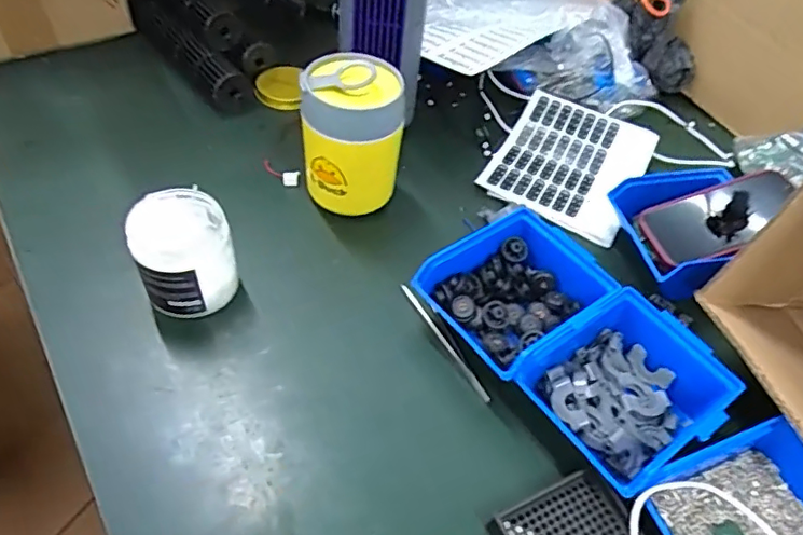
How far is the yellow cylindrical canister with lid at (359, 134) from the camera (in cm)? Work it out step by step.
Edges: (351, 52), (351, 217)
True size ~ 16.0 cm
Apparent size = 217 - 52 = 165 px
Focal length ~ 600 px
Depth = focal length * true size / apparent size = 600 * 16.0 / 165 = 58.2 cm
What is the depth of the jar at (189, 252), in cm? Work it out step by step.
Edges: (182, 187), (182, 319)
True size ~ 10.8 cm
Apparent size = 319 - 187 = 132 px
Depth = focal length * true size / apparent size = 600 * 10.8 / 132 = 49.1 cm
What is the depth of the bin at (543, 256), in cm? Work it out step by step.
Edges: (452, 330), (565, 234)
True size ~ 12.8 cm
Apparent size = sqrt((565 - 452)**2 + (330 - 234)**2) = 148 px
Depth = focal length * true size / apparent size = 600 * 12.8 / 148 = 51.9 cm
